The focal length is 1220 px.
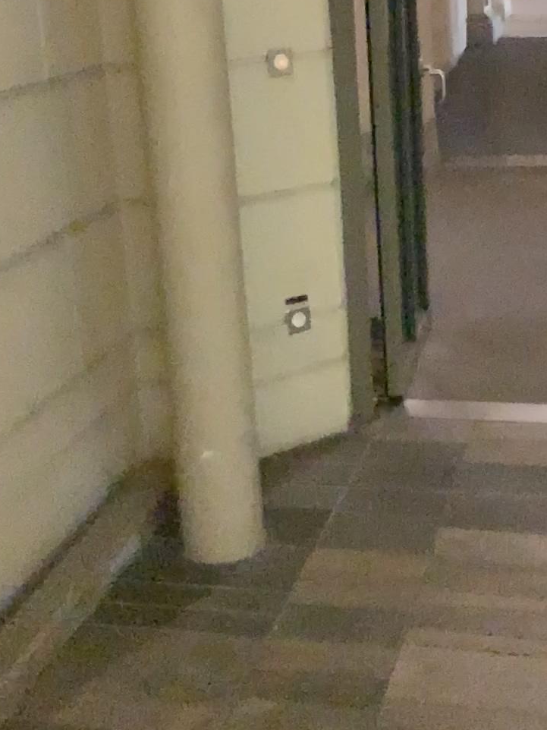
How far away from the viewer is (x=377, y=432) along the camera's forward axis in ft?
12.9

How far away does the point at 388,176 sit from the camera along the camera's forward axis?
12.8ft

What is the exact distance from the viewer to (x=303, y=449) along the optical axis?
383 centimetres

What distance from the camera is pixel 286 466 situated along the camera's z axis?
3.74 m

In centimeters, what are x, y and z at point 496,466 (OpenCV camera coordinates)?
(66, 30, 360)

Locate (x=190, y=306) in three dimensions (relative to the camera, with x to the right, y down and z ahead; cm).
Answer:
(-21, -14, 303)

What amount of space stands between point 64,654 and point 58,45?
152cm

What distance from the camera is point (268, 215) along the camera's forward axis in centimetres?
353

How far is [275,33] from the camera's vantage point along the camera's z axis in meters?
3.41

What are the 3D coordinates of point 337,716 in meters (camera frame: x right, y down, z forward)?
(0.13, 0.71, 2.57)

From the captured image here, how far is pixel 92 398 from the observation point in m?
3.55

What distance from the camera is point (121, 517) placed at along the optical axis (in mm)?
3504

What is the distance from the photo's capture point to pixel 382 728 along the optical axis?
8.30 ft
